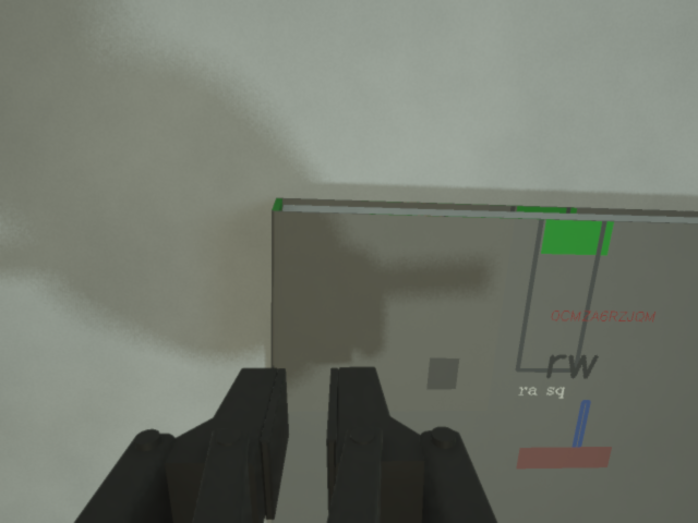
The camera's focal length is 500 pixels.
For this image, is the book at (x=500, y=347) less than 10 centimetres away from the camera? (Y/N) N
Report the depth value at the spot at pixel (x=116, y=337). around 17.0 centimetres
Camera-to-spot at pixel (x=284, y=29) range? around 14.6 centimetres
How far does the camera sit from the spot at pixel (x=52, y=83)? around 14.5 centimetres
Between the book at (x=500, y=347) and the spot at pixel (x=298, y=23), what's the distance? around 11.5 centimetres
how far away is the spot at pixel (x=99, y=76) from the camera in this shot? around 14.6 centimetres
